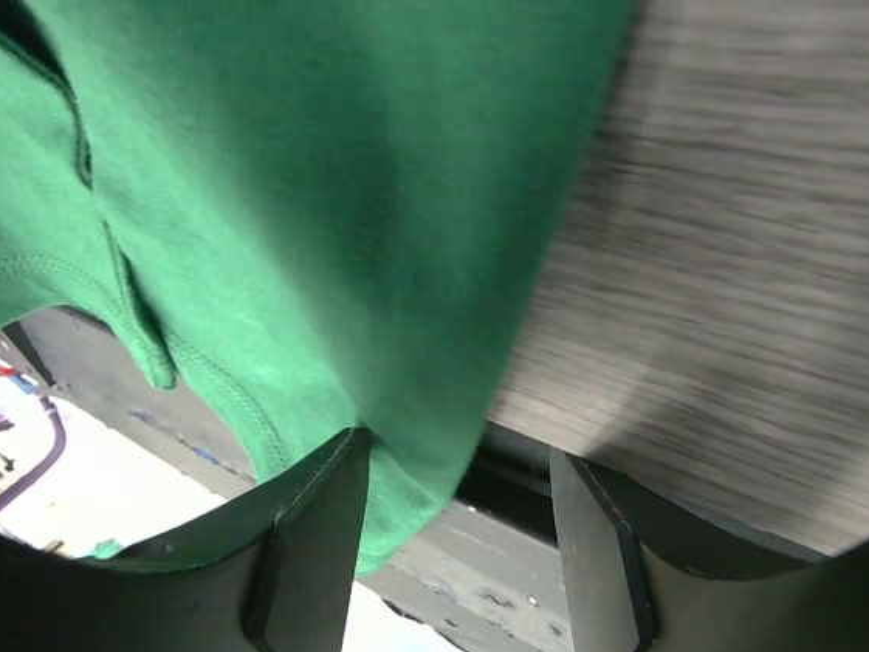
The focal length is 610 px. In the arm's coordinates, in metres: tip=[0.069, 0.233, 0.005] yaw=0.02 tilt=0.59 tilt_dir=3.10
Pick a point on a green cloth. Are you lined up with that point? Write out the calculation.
Green cloth: pixel (302, 200)
Spot straight below the gripper: (457, 444)
Offset right in the image ≈ -0.021 m
Offset up in the image ≈ 0.067 m
Image right, in the arm's axes = (cos(yaw), sin(yaw)) = (cos(0.02), sin(0.02)) = (1.000, 0.020)
Image up, in the arm's axes = (-sin(yaw), cos(yaw)) = (-0.020, 1.000)
Move = offset right · image right + offset up · image up = -0.021 · (1.000, 0.020) + 0.067 · (-0.020, 1.000) = (-0.022, 0.067) m
New position = tip + move = (0.069, 0.233) + (-0.022, 0.067) = (0.047, 0.300) m
Distance to move = √((-0.022)² + 0.067²) = 0.071 m
Lined up (within 0.02 m)? 0.071 ≥ 0.02, so no
